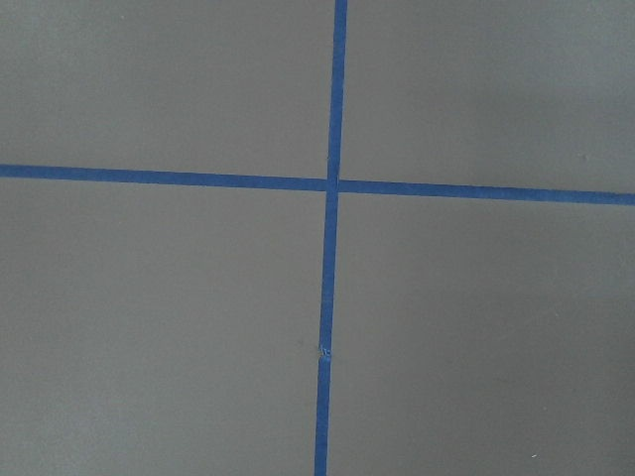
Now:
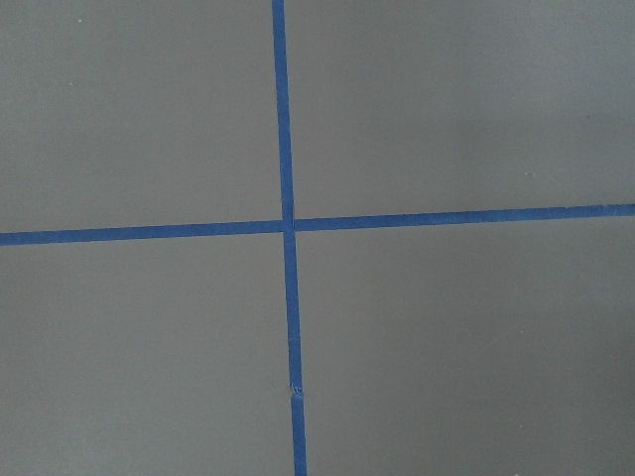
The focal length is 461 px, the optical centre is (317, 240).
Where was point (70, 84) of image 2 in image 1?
[121, 18]
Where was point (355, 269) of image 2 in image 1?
[396, 236]
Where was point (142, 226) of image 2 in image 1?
[183, 172]
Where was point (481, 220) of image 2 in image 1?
[529, 198]
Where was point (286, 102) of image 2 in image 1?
[341, 57]
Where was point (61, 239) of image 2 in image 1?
[99, 177]
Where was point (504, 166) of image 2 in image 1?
[558, 145]
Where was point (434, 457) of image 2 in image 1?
[455, 431]
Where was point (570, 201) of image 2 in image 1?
[620, 188]
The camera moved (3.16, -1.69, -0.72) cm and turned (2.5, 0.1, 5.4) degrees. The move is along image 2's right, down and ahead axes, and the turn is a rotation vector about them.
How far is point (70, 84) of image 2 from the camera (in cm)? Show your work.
In image 1: (121, 18)
Lens distortion: small
Corrected for the turn = (121, 18) rotated by (-2.5, -0.1, -5.4) degrees = (105, 61)
Shift in x = 105 − 70 = 35 px
Pixels from centre = 105 − 317 = -212 px
Depth = (focal length × move right − pixels from centre × move ahead) / shift = (461 × 3.16 − (-212) × (-0.72)) / 35 = (1456.76 − 152.64) / 35 = 1304.12 / 35 = 37.3 cm
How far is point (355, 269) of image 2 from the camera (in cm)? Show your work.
In image 1: (396, 236)
Lens distortion: small
Corrected for the turn = (396, 236) rotated by (-2.5, -0.1, -5.4) degrees = (395, 249)
Shift in x = 395 − 355 = 40 px
Pixels from centre = 395 − 317 = 78 px
Depth = (focal length × move right − pixels from centre × move ahead) / shift = (461 × 3.16 − 78 × (-0.72)) / 40 = (1456.76 − (-56.16)) / 40 = 1512.92 / 40 = 37.8 cm
